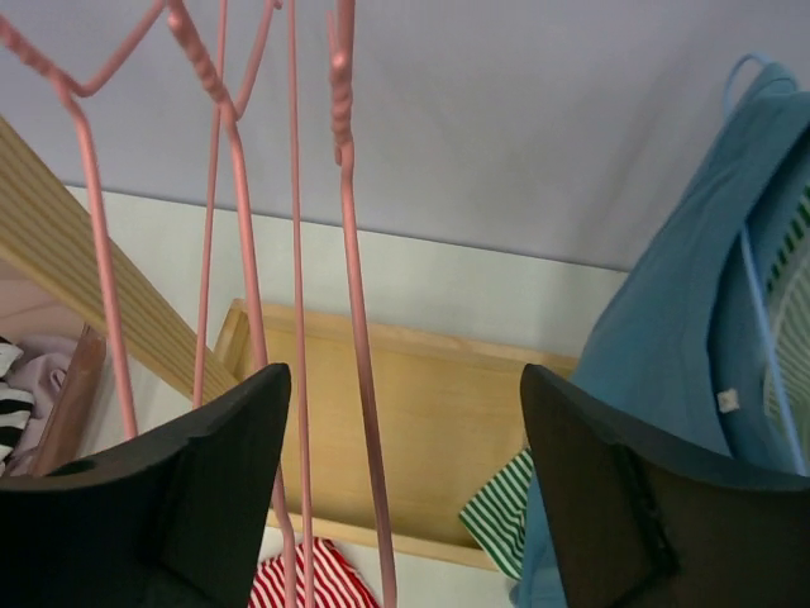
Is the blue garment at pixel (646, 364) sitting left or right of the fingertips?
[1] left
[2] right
2

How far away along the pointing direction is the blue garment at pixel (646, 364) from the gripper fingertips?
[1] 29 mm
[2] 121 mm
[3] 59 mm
2

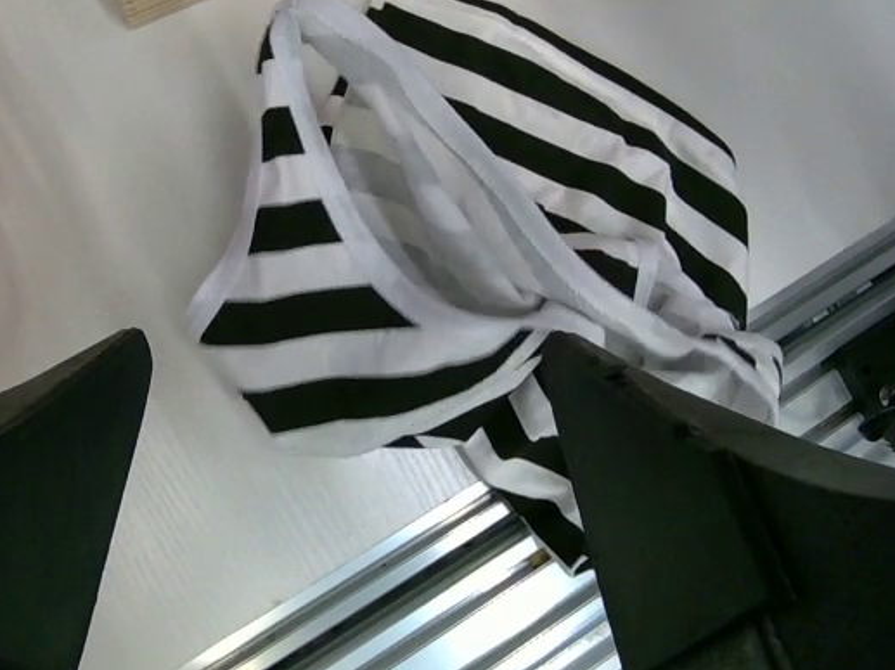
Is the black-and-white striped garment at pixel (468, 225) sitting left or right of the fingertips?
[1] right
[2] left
1

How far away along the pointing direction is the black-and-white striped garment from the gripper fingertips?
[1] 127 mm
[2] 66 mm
1

